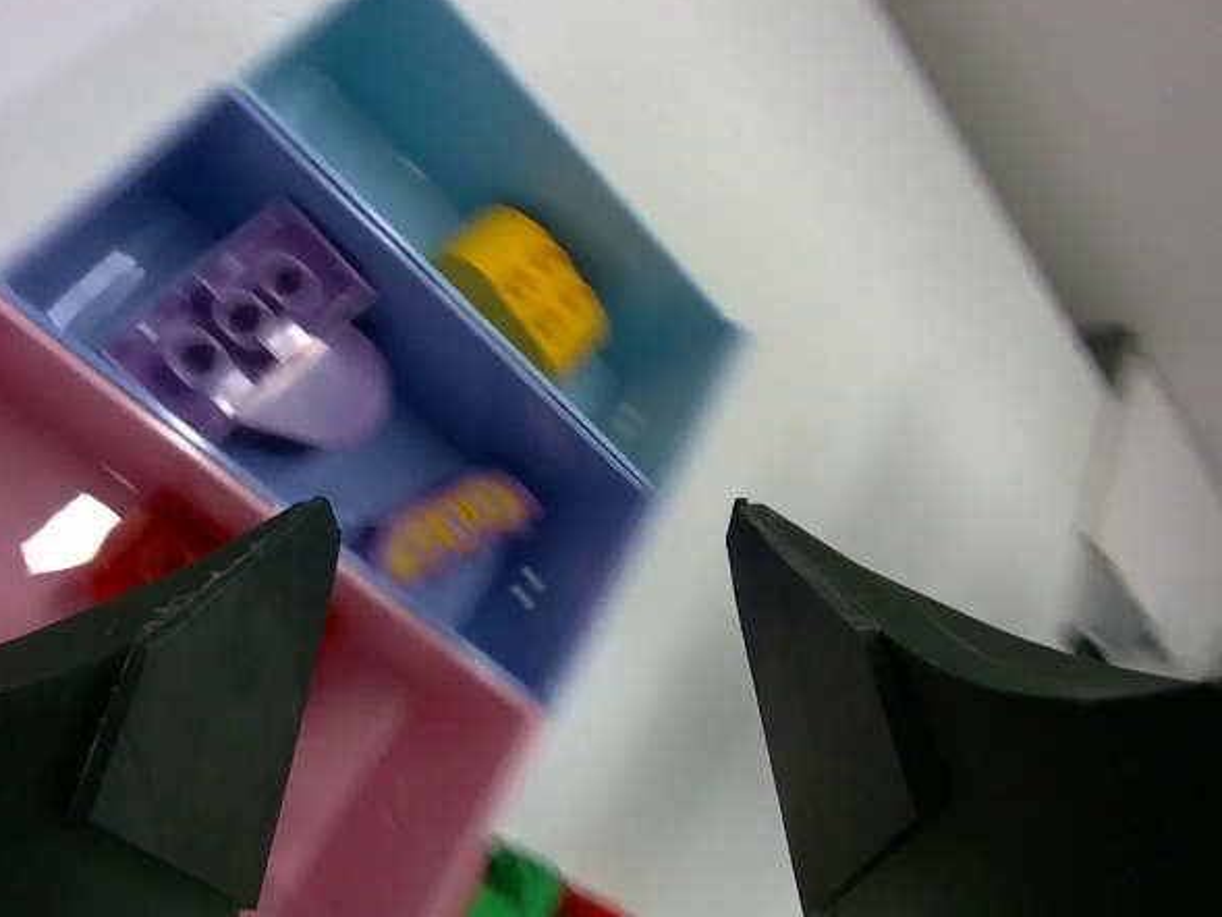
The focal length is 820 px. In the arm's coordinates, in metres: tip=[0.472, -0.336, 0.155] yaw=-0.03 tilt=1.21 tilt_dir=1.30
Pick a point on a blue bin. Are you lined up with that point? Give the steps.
Blue bin: pixel (395, 96)
Spot straight below the gripper: (310, 576)
Offset right in the picture ≈ 0.006 m
Offset up in the picture ≈ 0.158 m
Picture right, in the arm's axes = (cos(yaw), sin(yaw)) = (cos(-0.03), sin(-0.03)) = (1.000, -0.030)
Picture up, in the arm's axes = (-sin(yaw), cos(yaw)) = (0.030, 1.000)
Move = offset right · picture right + offset up · picture up = 0.006 · (1.000, -0.030) + 0.158 · (0.030, 1.000) = (0.011, 0.158) m
New position = tip + move = (0.472, -0.336) + (0.011, 0.158) = (0.483, -0.178) m
Length of the move = √(0.011² + 0.158²) = 0.158 m
Lined up (within 0.02 m)? 0.158 ≥ 0.02, so no
